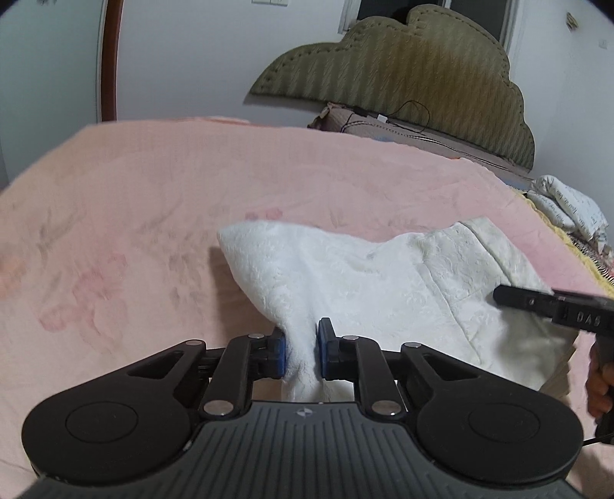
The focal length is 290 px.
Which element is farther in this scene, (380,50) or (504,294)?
(380,50)

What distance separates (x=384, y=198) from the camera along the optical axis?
1.398ft

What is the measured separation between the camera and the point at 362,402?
0.065m

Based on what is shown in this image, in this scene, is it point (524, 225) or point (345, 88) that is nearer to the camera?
point (524, 225)

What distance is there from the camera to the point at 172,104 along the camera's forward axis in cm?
113.9

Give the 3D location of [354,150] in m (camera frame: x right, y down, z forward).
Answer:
(0.108, -0.230, 0.570)

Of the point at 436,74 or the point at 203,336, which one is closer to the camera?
the point at 203,336

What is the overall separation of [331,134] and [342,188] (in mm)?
285

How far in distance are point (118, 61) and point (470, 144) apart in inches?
79.35

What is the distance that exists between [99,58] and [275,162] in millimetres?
1215

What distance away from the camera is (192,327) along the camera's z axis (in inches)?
7.42

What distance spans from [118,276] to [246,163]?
275 millimetres

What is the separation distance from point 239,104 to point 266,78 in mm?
185

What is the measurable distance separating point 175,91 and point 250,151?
1.028m

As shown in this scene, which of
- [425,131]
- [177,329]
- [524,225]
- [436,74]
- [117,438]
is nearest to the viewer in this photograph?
[117,438]

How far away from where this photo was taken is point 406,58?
110.1 centimetres

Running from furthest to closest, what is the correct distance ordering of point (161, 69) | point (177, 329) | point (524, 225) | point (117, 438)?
point (161, 69)
point (524, 225)
point (177, 329)
point (117, 438)

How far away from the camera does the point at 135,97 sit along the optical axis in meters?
1.063

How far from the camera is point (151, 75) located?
1.013 m

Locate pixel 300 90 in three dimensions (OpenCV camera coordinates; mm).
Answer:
(-11, -794, 1176)

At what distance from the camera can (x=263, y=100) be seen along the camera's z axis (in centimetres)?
121.0

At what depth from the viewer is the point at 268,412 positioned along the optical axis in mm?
61

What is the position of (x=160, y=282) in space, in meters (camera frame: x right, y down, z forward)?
(-0.115, 0.018, 0.211)
